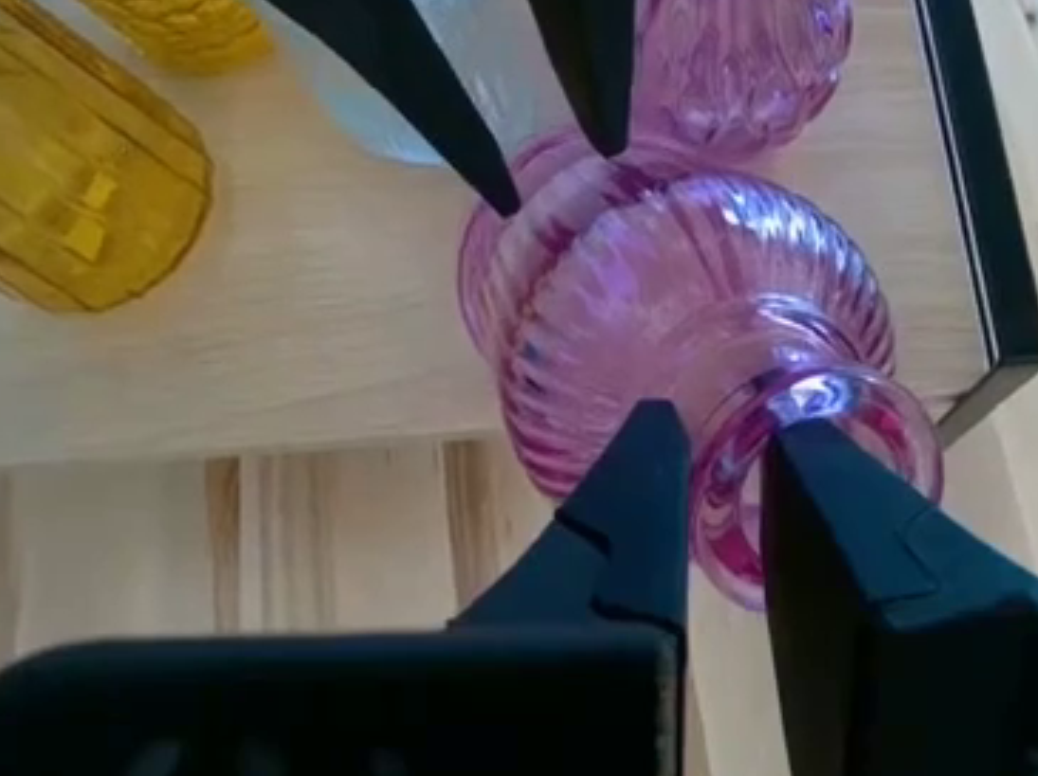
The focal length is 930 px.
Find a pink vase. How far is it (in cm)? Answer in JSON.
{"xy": [669, 282], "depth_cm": 12.9}
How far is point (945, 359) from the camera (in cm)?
23.3
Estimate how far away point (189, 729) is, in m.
0.036
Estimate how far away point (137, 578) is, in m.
0.377
